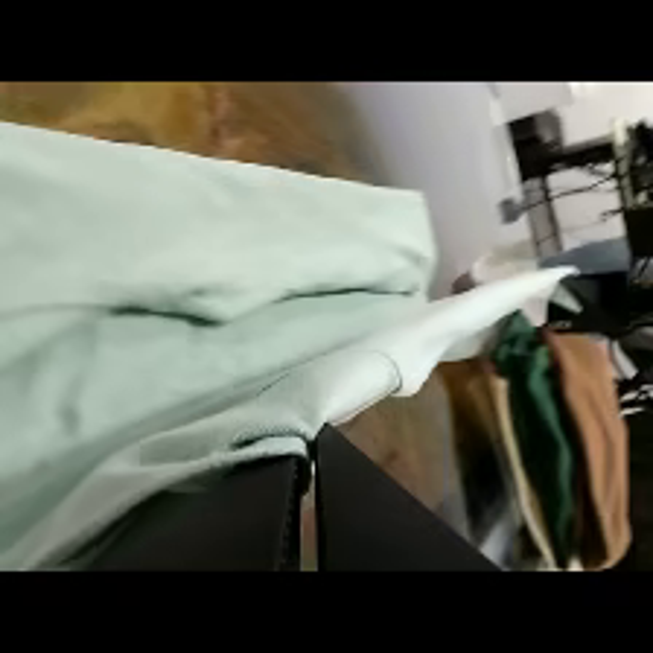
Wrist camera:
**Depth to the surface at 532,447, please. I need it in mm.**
roughly 898 mm

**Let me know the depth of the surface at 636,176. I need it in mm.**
roughly 2403 mm

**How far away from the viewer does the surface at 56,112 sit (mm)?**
roughly 412 mm

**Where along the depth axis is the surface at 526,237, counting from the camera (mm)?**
roughly 1193 mm

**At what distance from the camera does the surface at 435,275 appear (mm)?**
roughly 850 mm

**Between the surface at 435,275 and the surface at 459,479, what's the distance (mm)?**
roughly 244 mm

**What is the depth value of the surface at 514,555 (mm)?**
roughly 893 mm

